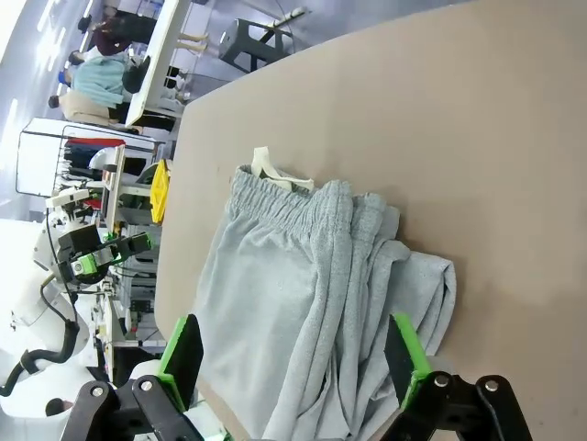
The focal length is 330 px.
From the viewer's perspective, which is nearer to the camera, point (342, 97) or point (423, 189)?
point (423, 189)

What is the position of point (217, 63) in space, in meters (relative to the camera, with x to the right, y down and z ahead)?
(-0.807, -1.773, 3.183)

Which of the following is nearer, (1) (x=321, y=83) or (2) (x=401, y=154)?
(2) (x=401, y=154)

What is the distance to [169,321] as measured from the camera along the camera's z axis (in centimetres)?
72.7

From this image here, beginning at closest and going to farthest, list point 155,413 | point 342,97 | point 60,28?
point 155,413 < point 342,97 < point 60,28

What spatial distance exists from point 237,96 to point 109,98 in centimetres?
346.7

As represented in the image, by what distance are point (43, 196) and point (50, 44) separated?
9.374ft

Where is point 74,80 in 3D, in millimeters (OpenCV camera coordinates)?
(-2429, -1663, 2858)

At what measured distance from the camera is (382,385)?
8.73 inches

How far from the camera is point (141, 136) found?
13.778 feet

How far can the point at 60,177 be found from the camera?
350.4 centimetres

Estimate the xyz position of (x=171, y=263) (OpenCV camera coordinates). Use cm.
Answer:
(-28.3, 7.6, 73.7)

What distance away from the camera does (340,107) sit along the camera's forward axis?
0.334m

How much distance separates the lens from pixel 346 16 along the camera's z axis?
1.643 meters

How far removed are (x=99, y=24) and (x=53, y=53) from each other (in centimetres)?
262.8

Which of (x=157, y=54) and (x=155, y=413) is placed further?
(x=157, y=54)

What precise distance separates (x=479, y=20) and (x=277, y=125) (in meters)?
0.287

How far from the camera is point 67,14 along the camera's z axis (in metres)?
4.009

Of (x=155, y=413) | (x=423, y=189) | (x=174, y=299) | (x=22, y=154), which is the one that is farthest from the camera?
(x=22, y=154)

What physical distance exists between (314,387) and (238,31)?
2.129 metres

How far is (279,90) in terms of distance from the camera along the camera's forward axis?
1.435 ft

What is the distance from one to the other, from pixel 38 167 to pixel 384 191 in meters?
4.912

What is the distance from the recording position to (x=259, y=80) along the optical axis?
49.1 centimetres
